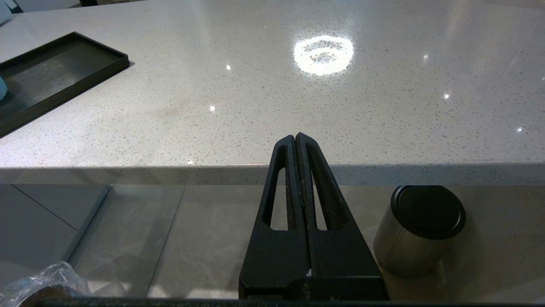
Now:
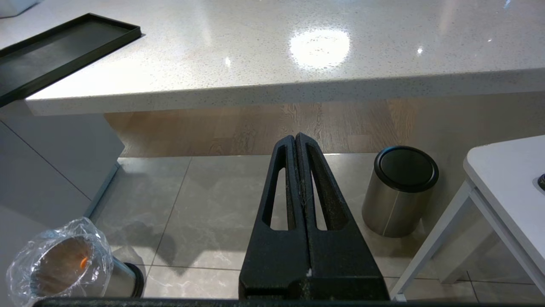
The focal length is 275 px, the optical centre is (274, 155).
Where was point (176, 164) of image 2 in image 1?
[171, 187]
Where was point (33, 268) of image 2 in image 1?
out of view
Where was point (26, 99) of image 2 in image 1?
out of view
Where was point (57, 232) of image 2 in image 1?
[32, 279]
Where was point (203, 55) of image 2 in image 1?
[193, 109]
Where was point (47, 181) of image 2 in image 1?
[24, 216]
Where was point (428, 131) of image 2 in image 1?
hidden
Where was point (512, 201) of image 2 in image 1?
out of view
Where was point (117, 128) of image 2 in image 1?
hidden
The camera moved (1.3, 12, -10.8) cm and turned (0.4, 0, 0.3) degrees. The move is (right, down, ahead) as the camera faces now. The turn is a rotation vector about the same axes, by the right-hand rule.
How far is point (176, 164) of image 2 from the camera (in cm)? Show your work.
Match in image 1: (171, 187)
Lens distortion: small
Corrected for the turn = (171, 187) rotated by (-0.4, 0, -0.3) degrees = (171, 189)
Disparity in y = 189 - 164 = 25 px
Pixels from centre = 189 - 155 = 34 px
Depth = (focal length * move down - pixels from centre * move ahead) / disparity = (275 * 12 - 34 * (-10.8)) / 25 = (3300 - (-367.2)) / 25 = 3667.2 / 25 = 146.7 cm
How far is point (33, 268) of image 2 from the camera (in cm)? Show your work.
Match in image 1: out of view, so can't triangulate
Depth ≈ 84.6 cm
